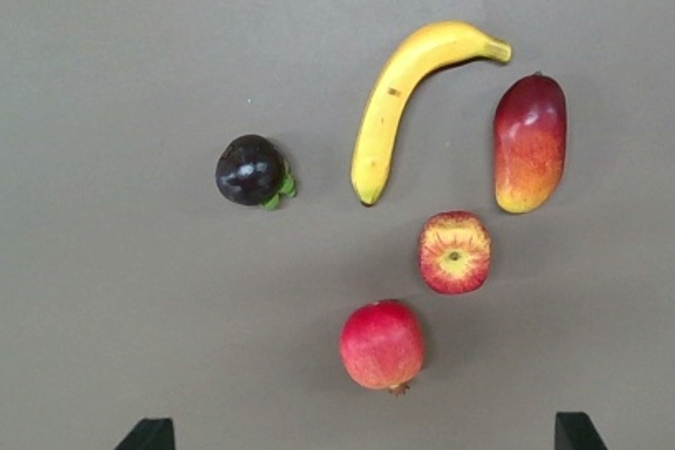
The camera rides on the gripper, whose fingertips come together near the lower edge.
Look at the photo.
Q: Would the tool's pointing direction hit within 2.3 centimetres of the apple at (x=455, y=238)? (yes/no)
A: No
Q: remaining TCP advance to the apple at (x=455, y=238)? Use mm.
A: 388 millimetres
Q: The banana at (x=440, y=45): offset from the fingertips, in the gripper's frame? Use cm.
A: 3.6 centimetres right / 14.8 centimetres up / 40.3 centimetres forward
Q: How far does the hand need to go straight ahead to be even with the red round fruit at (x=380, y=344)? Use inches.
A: 15.4 inches
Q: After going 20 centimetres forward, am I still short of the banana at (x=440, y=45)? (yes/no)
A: Yes
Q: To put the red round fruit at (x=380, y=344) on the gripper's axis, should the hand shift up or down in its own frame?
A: Down
